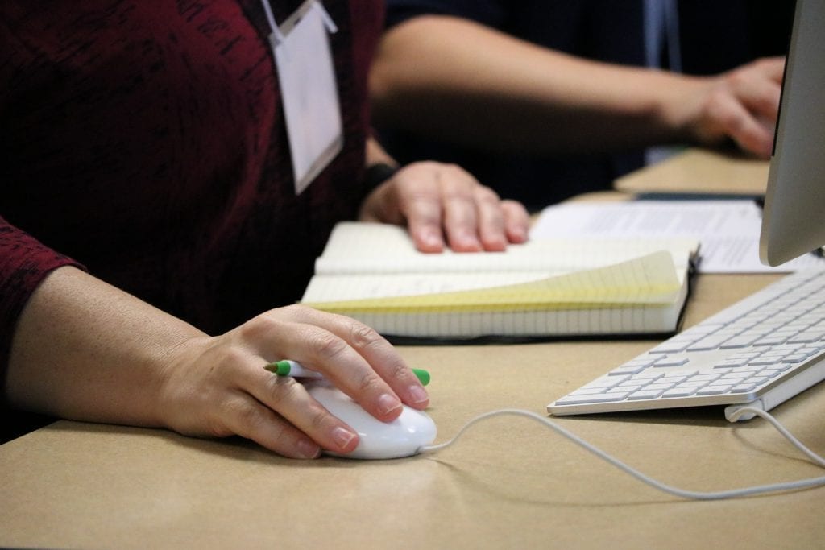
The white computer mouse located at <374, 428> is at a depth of 104.5 centimeters.
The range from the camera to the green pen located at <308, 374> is 106.9 centimeters.
